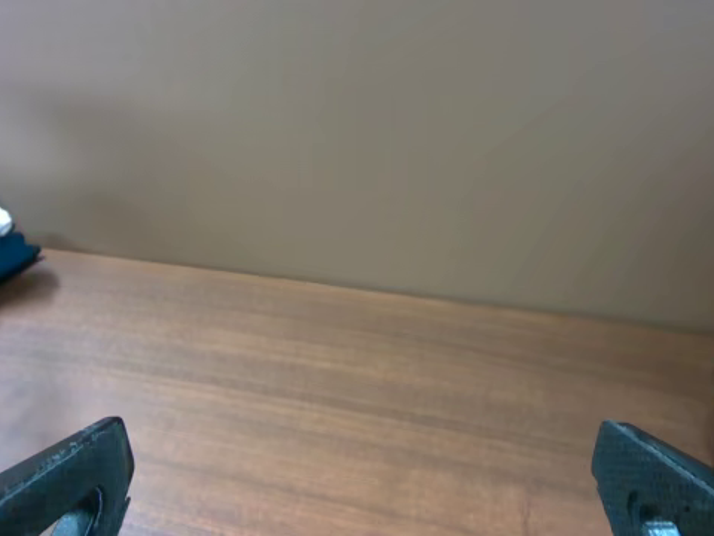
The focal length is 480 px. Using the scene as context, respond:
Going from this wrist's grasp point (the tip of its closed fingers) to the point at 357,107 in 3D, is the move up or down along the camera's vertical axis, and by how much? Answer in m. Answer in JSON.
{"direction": "up", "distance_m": 0.217}

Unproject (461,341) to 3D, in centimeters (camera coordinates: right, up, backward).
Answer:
(12.4, -8.6, -56.2)

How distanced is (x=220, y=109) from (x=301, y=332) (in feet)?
0.941

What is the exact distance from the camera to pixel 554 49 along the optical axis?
18.50 inches

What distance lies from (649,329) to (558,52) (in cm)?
35.9

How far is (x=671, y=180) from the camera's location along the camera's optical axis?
0.511 m

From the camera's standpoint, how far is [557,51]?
0.470 m

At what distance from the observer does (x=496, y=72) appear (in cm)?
49.7

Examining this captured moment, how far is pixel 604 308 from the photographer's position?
1.991 feet

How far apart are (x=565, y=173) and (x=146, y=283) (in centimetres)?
55.6

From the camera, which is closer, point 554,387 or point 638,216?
point 554,387

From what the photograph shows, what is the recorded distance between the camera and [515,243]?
1.937 feet

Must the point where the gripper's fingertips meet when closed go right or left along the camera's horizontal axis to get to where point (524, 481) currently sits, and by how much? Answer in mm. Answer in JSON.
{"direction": "right", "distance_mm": 135}

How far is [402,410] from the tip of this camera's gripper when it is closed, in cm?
38.3

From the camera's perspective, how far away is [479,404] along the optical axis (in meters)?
0.471

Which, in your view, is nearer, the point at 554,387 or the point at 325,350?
the point at 554,387

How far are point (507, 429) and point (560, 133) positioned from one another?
1.036 feet

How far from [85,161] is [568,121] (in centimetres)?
62.2

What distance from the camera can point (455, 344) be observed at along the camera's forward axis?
0.556 m

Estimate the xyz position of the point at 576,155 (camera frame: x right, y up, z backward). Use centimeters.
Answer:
(24.3, 12.4, -52.3)

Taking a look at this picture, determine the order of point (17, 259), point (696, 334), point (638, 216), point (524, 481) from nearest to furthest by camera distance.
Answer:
point (524, 481), point (638, 216), point (696, 334), point (17, 259)

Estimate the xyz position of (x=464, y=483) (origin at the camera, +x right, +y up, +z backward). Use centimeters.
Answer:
(8.9, -17.6, -39.0)

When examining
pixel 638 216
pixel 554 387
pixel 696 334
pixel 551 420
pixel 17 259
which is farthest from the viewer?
pixel 17 259

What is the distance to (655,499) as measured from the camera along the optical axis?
0.248 feet

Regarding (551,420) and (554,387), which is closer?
(551,420)

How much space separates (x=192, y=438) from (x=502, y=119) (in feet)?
1.463

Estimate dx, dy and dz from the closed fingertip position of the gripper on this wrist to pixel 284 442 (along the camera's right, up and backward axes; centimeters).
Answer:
(-6.6, -11.9, -33.0)
